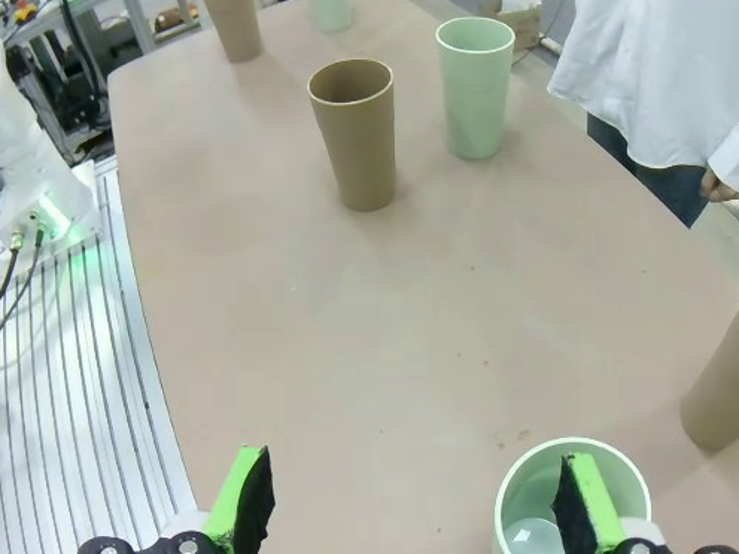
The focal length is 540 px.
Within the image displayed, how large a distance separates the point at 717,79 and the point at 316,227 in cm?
58.8

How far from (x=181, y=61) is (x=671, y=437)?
3.546ft

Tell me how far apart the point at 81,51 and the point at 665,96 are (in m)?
1.884

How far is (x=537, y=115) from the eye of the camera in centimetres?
64.5

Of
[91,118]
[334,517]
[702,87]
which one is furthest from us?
[91,118]

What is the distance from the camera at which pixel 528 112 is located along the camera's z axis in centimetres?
65.3

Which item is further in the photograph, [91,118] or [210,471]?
[91,118]

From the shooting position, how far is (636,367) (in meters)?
0.430

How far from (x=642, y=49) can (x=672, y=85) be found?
70 mm

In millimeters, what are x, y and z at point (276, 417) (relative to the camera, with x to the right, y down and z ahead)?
(-89, 133, 500)

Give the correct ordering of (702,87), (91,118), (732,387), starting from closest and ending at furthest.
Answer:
(732,387), (702,87), (91,118)

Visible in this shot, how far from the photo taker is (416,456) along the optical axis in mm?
443

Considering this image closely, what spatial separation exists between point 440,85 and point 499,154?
0.174 meters

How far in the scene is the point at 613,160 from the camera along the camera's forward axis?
1.874 feet

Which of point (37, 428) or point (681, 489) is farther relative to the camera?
point (37, 428)

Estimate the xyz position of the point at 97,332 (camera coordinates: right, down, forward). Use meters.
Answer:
(-0.428, 0.085, 0.783)

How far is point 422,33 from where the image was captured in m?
0.830

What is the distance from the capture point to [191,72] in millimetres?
987

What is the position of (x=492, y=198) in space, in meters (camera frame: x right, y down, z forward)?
(0.135, -0.086, 0.584)

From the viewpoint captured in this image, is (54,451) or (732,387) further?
(54,451)

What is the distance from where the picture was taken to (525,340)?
477mm

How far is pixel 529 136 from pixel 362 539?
484 millimetres

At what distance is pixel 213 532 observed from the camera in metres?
0.094
